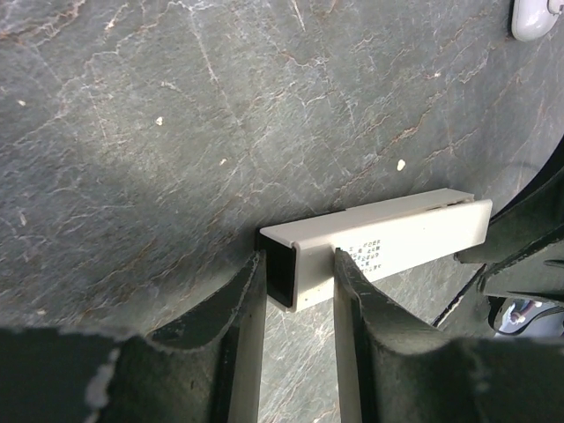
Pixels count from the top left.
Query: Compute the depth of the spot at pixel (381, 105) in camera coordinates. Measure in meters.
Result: 0.183 meters
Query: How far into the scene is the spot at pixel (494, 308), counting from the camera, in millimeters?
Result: 367 millimeters
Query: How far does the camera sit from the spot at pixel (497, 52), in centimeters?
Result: 24.9 centimeters
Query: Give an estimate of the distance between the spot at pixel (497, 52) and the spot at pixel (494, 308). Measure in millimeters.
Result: 247 millimeters
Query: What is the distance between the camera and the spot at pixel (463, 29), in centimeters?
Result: 21.4 centimeters
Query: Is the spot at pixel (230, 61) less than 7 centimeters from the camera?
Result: no
